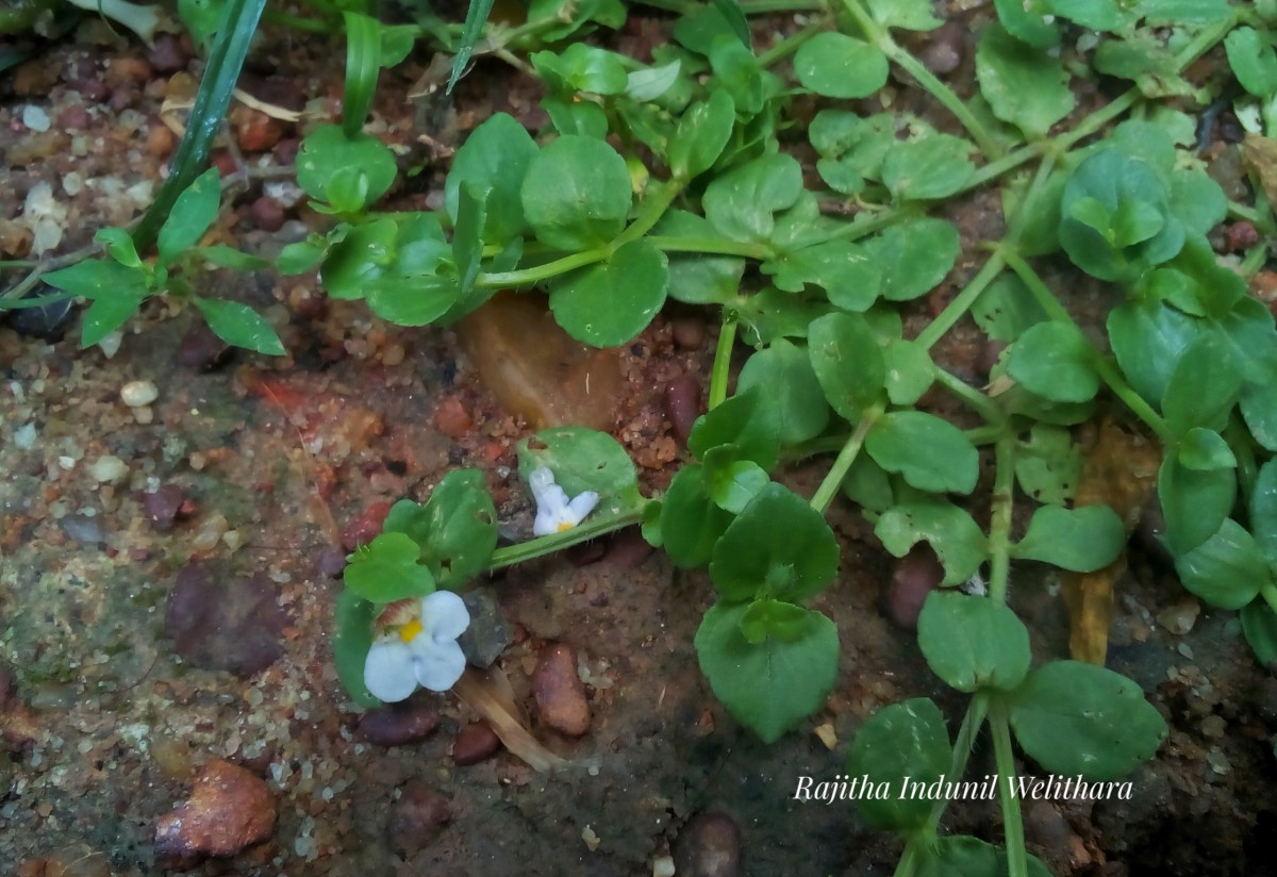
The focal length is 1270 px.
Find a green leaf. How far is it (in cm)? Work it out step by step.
Pixel: (1084, 721)
Opposite edges: (1008, 699), (1161, 742)
Span in the image = sqrt((1161 - 1008)**2 + (742 - 699)**2) = 159 px
True span ~ 1.5 cm
Depth = focal length * true span / span in the image = 1270 * 1.5 / 159 = 12.0 cm
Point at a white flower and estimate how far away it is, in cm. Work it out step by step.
Pixel: (419, 650)
Opposite edges: (375, 696), (465, 606)
Span in the image = sqrt((465 - 375)**2 + (696 - 606)**2) = 127 px
True span ~ 1.2 cm
Depth = focal length * true span / span in the image = 1270 * 1.2 / 127 = 12.0 cm
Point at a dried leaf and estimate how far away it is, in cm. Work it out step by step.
Pixel: (1128, 497)
Opposite edges: (1081, 660), (1125, 430)
Span in the image = sqrt((1125 - 1081)**2 + (660 - 430)**2) = 234 px
True span ~ 2.4 cm
Depth = focal length * true span / span in the image = 1270 * 2.4 / 234 = 13.0 cm
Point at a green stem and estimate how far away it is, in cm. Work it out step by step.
Pixel: (1098, 359)
Opposite edges: (1001, 247), (1170, 441)
Span in the image = sqrt((1170 - 1001)**2 + (441 - 247)**2) = 257 px
True span ~ 2.6 cm
Depth = focal length * true span / span in the image = 1270 * 2.6 / 257 = 12.8 cm
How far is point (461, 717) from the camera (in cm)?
12.4
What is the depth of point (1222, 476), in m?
0.12
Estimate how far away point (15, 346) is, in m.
0.13
